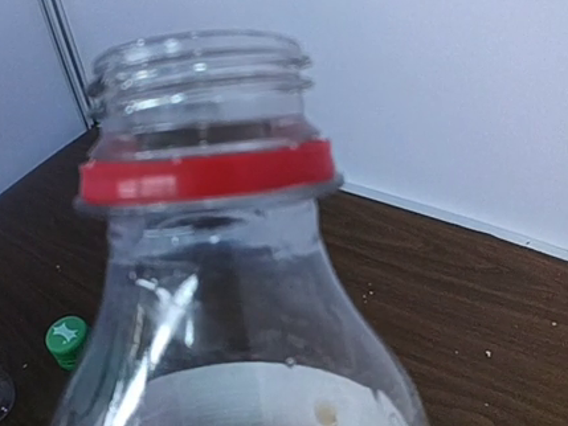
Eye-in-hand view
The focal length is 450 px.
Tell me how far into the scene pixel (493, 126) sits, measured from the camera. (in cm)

45.6 centimetres

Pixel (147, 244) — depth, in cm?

5.9 centimetres

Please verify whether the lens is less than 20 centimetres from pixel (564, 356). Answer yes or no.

no

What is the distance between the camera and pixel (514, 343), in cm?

38.7 centimetres

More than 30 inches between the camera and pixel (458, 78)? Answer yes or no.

no

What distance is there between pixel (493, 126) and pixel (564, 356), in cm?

25.3 centimetres

